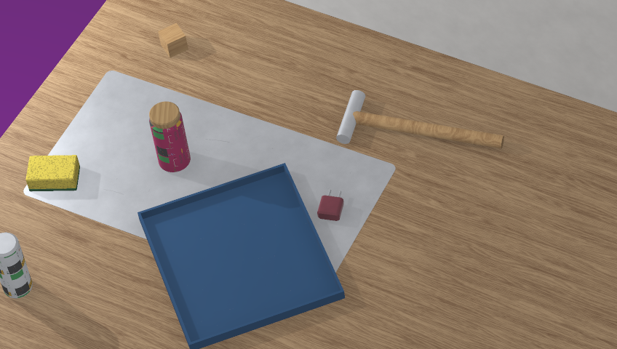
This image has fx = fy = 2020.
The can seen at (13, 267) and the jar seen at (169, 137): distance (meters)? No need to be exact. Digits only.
0.4
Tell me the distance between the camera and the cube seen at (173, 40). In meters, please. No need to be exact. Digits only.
3.9
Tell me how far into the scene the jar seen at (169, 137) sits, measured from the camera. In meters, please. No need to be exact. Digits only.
3.6
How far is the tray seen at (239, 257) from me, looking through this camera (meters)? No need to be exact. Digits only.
3.6
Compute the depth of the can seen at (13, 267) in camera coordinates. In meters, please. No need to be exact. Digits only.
3.5
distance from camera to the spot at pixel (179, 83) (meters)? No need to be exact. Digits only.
3.9
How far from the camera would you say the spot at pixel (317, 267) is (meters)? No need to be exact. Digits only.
3.6
